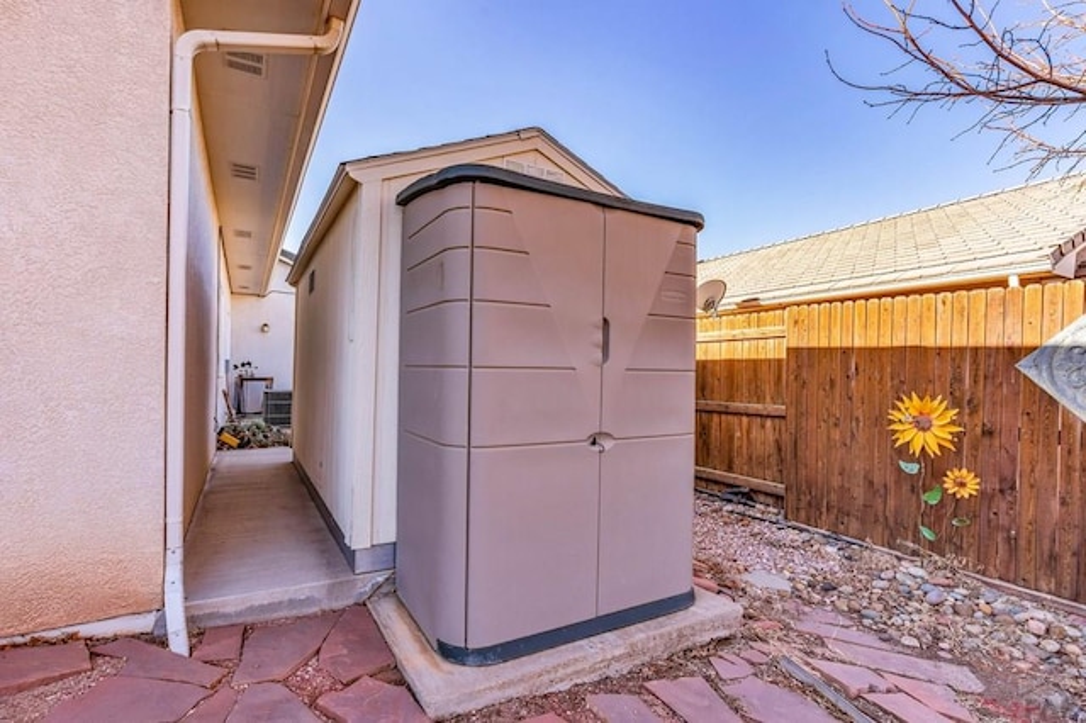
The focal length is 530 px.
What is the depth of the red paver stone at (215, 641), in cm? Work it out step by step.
Endpoints: (192, 650), (241, 650)
Actual span ≈ 25.9 cm
Span in the image = 241 − 192 = 49 px
Depth = focal length × actual span / span in the image = 530 × 25.9 / 49 = 280.1 cm
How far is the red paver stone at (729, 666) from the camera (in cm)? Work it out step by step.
Endpoints: (714, 670), (753, 667)
Actual span ≈ 21.5 cm
Span in the image = √((753 − 714)² + (670 − 667)²) = 39 px
Depth = focal length × actual span / span in the image = 530 × 21.5 / 39 = 292.2 cm
